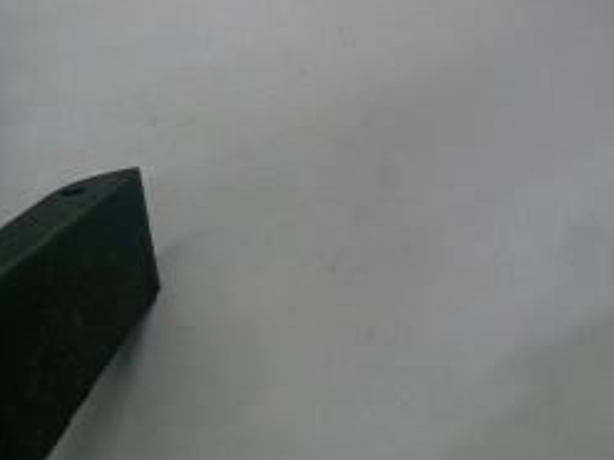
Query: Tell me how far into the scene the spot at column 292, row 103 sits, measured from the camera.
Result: 12.0 centimeters.
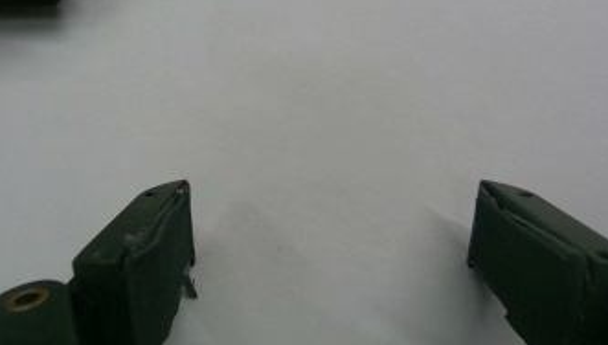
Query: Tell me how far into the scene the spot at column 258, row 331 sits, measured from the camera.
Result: 10.2 centimeters.
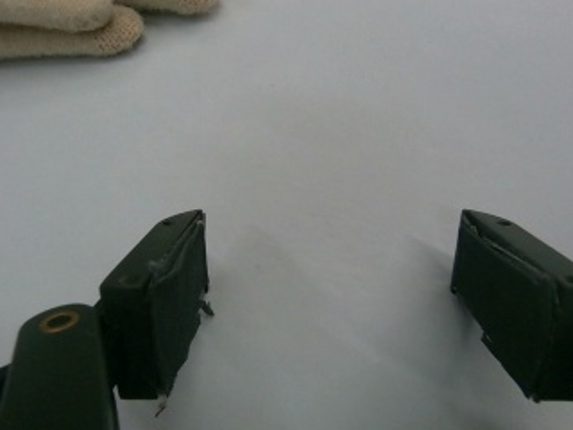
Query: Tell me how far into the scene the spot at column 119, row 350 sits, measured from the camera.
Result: 6.4 centimeters.
